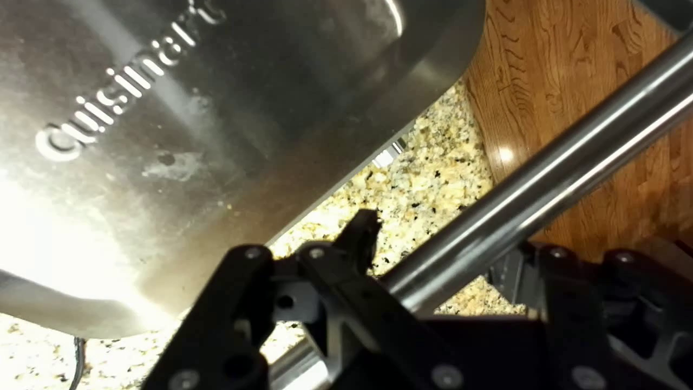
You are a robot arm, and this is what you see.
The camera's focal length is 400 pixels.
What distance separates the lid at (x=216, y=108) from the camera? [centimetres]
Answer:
16.9cm.
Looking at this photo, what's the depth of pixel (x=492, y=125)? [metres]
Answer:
1.516m.
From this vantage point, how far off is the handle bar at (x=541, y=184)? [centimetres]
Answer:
12.2cm.
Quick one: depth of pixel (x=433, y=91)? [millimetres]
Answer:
190mm.
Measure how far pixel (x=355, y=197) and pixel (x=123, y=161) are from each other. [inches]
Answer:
9.6in.
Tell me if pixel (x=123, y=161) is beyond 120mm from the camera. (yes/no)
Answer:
Yes.
